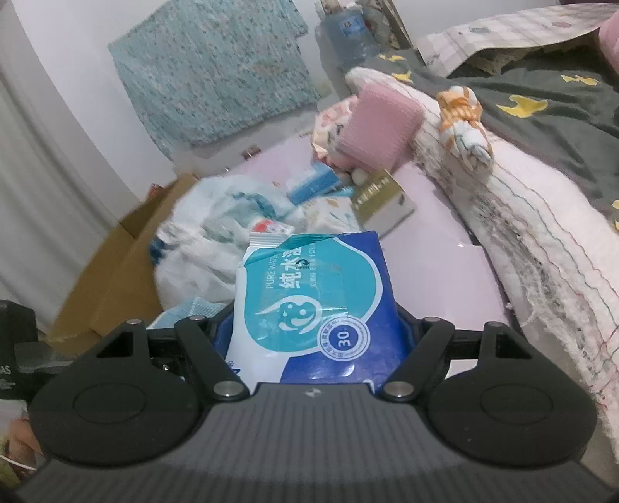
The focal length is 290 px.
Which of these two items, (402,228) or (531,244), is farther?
(402,228)

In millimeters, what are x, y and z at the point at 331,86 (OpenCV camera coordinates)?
(112, -1041, 1745)

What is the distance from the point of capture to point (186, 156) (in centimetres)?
203.0

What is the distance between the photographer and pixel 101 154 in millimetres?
1454

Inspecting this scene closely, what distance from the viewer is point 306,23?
145.8 cm

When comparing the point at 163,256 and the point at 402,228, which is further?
the point at 163,256

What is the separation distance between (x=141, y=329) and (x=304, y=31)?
197.0cm

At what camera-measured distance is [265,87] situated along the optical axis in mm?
1734

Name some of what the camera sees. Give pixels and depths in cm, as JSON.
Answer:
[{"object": "folded quilt", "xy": [522, 216], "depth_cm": 18.6}]

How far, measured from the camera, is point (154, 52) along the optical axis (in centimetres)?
149.8

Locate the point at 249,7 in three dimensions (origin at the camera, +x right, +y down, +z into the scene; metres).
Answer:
(-0.421, -1.496, 1.367)

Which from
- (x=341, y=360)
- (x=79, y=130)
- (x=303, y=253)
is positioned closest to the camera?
(x=341, y=360)

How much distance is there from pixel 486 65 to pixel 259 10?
1653 mm

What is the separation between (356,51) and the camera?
140.6cm

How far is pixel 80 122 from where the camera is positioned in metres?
1.30

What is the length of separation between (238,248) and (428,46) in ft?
2.11

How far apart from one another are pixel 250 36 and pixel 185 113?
28.60 inches

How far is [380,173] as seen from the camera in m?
0.34
